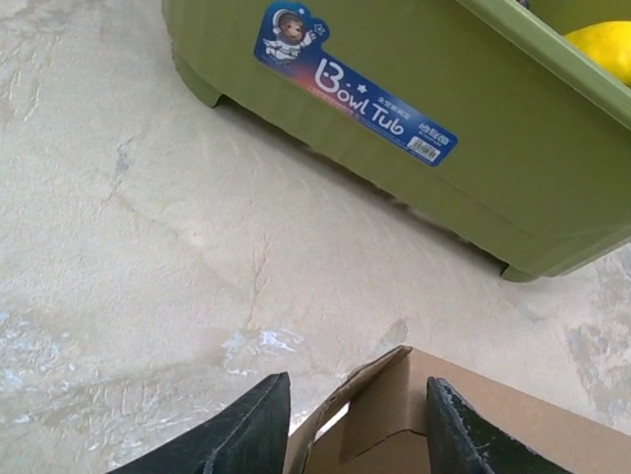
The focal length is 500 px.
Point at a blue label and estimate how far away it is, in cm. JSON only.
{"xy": [292, 36], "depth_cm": 25.2}
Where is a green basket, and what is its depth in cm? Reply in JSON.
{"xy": [568, 164], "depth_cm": 26.8}
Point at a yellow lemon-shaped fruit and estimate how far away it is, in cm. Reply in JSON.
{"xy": [627, 46], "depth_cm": 38.2}
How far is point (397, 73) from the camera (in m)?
0.253
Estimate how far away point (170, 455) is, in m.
0.088
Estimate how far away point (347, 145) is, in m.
0.306
